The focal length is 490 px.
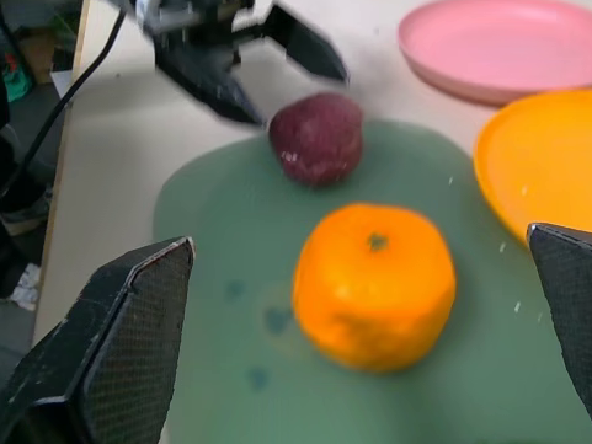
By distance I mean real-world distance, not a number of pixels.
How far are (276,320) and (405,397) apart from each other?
7.3 centimetres

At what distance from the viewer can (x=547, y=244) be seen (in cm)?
9.4

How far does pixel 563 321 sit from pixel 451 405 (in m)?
0.133

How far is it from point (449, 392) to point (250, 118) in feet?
0.589

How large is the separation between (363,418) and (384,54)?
0.347 metres

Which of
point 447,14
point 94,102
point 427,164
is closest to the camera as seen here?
point 427,164

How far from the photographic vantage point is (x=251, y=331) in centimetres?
24.1

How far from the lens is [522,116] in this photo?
349 mm

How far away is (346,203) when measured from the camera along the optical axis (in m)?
0.304

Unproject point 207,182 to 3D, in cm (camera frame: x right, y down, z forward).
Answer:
(-5.8, -2.6, 32.4)

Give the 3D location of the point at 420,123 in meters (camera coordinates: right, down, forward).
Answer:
(0.094, -0.075, 0.364)

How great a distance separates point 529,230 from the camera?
101 mm

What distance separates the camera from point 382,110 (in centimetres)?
38.1

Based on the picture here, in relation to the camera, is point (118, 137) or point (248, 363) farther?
point (118, 137)

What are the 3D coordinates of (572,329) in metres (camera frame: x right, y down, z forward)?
(0.049, 0.019, 0.084)

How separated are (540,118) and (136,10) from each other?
0.286m

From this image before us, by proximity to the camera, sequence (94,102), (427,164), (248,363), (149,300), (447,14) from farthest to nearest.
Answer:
(447,14) → (94,102) → (427,164) → (248,363) → (149,300)

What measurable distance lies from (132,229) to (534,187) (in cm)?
25.1

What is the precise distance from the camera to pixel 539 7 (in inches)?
18.37

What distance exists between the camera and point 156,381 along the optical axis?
78 millimetres

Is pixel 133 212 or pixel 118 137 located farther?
pixel 118 137

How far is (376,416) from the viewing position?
20.5cm

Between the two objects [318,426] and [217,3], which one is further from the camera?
[217,3]
